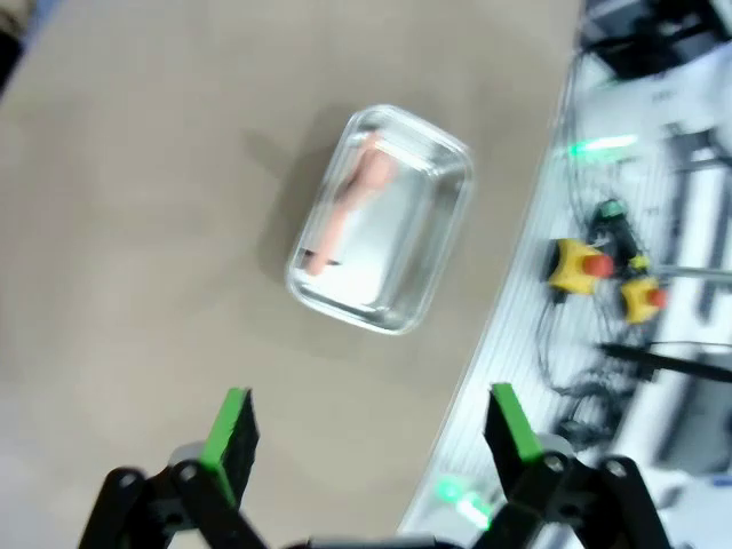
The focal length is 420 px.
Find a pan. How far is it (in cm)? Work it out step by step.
Location: (380, 217)
Edges: (343, 320), (424, 120)
Span in the image = sqrt((424 - 343)**2 + (320 - 120)**2) = 216 px
Actual span ~ 19.3 cm
Distance = focal length * actual span / span in the image = 420 * 19.3 / 216 = 37.5 cm
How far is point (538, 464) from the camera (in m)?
0.095
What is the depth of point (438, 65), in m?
0.418
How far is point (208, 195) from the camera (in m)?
0.357
